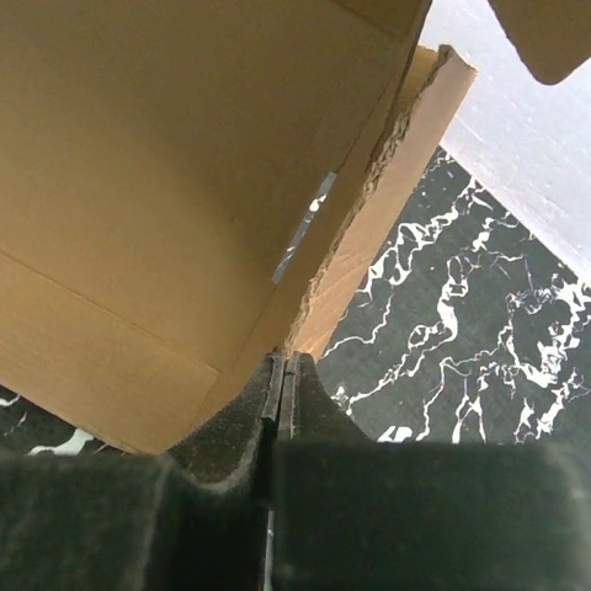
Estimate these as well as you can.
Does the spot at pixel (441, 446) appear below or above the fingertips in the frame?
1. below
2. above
1. below
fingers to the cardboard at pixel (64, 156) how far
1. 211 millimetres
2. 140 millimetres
2. 140 millimetres
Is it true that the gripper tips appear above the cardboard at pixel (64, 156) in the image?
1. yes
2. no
2. no
